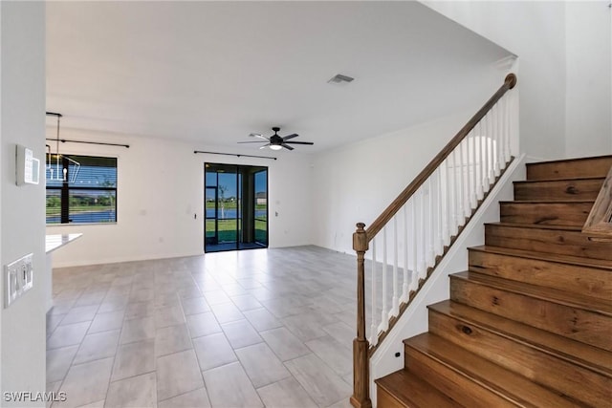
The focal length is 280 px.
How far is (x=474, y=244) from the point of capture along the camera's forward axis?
2.28 m

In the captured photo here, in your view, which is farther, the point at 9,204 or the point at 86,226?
the point at 86,226

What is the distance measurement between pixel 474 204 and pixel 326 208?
536 cm

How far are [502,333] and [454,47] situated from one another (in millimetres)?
2446

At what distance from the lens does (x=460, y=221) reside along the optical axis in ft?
7.51

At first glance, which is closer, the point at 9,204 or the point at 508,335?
the point at 9,204

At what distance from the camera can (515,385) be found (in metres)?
1.36

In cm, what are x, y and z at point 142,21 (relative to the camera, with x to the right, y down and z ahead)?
(-129, -144, 217)

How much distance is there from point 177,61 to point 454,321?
331 centimetres

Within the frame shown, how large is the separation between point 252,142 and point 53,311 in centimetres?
458

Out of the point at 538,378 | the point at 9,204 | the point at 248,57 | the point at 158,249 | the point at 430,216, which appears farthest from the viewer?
the point at 158,249

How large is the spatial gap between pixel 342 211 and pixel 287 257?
1.86 m

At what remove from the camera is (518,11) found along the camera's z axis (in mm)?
2854

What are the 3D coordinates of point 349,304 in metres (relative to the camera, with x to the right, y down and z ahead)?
(0.54, 1.25, 3.42)

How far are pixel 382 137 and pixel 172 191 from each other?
4.89 metres

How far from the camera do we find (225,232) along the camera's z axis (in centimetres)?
808

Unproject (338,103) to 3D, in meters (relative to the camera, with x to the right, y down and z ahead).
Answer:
(0.47, -1.46, 4.00)

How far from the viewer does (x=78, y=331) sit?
8.99 ft

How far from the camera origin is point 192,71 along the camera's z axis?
2998 mm

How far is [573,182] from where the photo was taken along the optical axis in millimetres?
2314

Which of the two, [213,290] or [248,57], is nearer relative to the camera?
[248,57]

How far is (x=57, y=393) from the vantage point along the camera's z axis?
72.9 inches

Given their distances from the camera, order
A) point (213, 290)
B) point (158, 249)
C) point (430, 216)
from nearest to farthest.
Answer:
1. point (430, 216)
2. point (213, 290)
3. point (158, 249)
